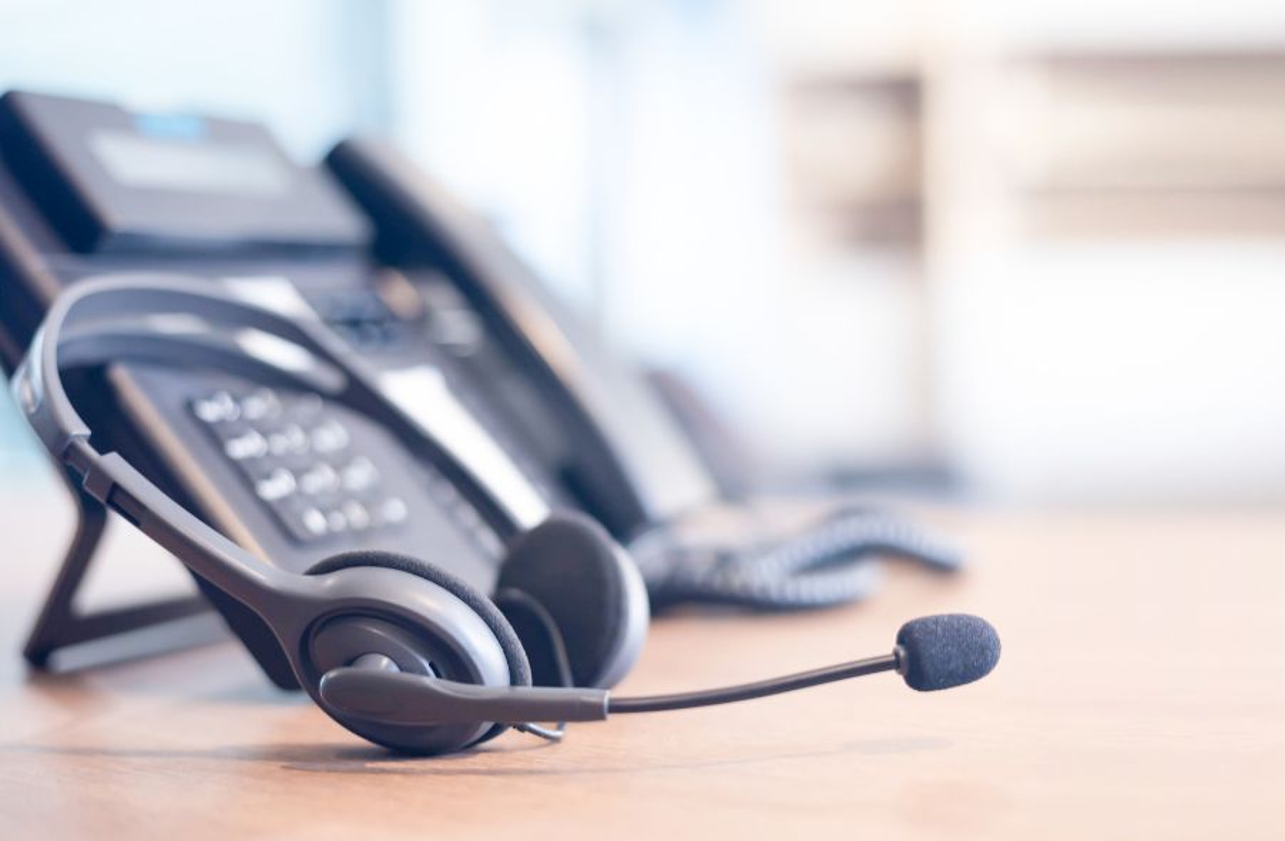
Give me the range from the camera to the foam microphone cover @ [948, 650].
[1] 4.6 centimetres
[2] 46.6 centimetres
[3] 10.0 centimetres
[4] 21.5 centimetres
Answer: 2
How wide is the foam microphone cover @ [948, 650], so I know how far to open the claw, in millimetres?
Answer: 22 millimetres
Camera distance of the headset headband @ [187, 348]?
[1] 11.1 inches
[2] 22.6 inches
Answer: 2
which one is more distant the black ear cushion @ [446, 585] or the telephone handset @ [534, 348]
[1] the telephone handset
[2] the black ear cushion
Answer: 1
